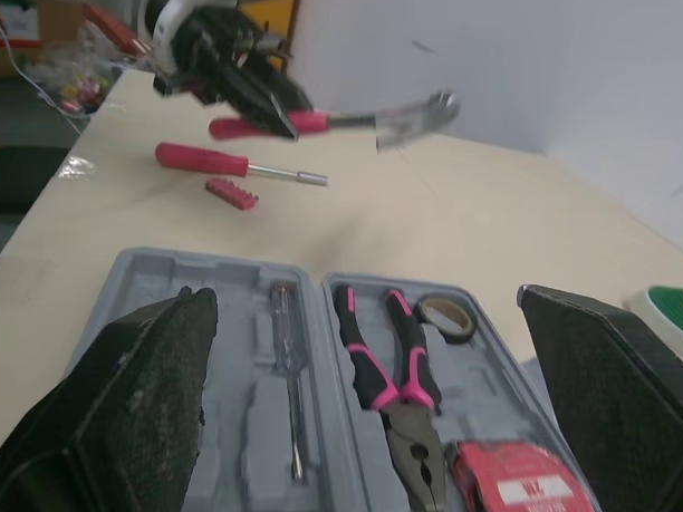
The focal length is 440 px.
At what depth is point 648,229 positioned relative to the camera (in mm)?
674

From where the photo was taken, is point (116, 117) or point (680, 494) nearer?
point (680, 494)

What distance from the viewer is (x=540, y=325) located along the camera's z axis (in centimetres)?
9.2

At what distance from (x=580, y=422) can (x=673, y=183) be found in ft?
2.486

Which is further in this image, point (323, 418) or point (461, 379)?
point (461, 379)

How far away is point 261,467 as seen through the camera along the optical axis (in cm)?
17.5

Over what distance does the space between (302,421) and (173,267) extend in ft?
0.426

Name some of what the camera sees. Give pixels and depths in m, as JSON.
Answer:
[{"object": "small screwdriver", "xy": [286, 370], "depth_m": 0.226}, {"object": "pink-handled screwdriver", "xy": [201, 157], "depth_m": 0.413}]

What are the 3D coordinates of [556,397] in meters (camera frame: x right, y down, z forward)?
(0.041, 0.027, 0.084)

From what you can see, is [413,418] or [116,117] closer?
[413,418]

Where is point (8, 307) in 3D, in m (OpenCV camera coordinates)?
(-0.172, 0.027, 0.225)

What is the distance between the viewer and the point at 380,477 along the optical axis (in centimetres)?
18.4

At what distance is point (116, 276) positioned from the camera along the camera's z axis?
0.799ft

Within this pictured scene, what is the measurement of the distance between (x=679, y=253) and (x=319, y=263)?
1.855 ft

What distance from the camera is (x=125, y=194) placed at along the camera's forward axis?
348 millimetres

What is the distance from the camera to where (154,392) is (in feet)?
0.213

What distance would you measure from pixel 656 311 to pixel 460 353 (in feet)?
0.848

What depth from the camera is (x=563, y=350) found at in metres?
0.082
